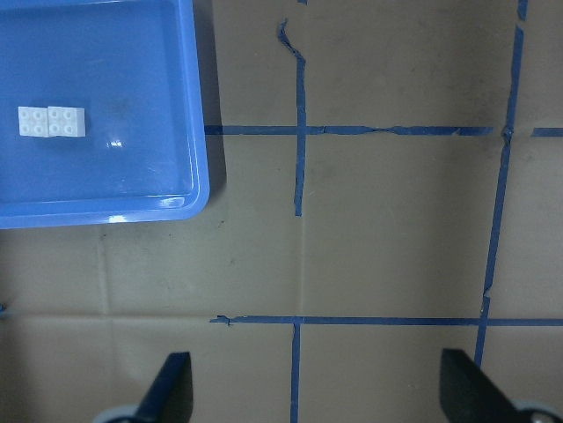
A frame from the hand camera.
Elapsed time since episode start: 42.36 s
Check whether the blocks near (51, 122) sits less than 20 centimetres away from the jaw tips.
No.
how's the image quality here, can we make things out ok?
It's clear enough to make things out, with dim, uneven lighting and some glare spots.
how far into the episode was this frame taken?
It was taken 42.36 s into the episode.
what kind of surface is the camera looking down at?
Tan surface with blue tape lines
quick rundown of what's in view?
A blue tray holding two white studded blocks, strips of blue tape on a tan surface, and dark gripper fingers at the bottom edge.
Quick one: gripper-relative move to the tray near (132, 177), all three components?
Left: 19.3 centimetres, then up: 6.1 centimetres, then forward: 33.5 centimetres.
